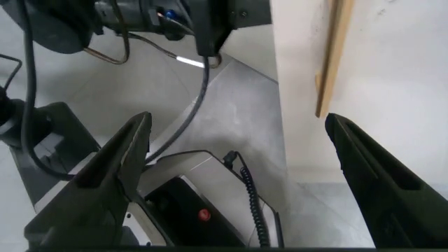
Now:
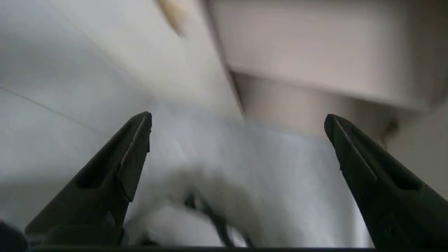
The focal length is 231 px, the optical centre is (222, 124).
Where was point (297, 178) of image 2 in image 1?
[342, 188]
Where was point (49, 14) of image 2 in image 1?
out of view
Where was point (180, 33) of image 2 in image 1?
out of view
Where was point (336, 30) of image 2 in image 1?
out of view
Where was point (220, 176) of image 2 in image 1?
[261, 158]
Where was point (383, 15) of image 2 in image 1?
out of view
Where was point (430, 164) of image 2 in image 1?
out of view
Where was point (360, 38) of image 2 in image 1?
out of view
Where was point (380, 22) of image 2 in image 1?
out of view
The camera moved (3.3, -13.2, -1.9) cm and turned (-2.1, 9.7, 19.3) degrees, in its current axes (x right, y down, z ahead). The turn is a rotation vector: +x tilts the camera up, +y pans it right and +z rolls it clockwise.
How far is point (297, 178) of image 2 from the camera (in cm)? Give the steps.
In image 1: (342, 188)
Lens distortion: small
Corrected for the turn = (342, 188) rotated by (2.1, -9.7, -19.3) degrees = (308, 141)
Disparity in y = 141 − 178 = -37 px
Pixels from centre = 141 − 124 = 17 px
Depth = (focal length × move down − pixels from centre × move ahead) / disparity = (231 × (-13.2) − 17 × (-1.9)) / (-37) = (-3049.2 − (-32.3)) / (-37) = -3016.9 / (-37) = 81.5 cm
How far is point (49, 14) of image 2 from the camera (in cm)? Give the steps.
In image 1: out of view, so can't triangulate
Depth by eye ≈ 54.9 cm
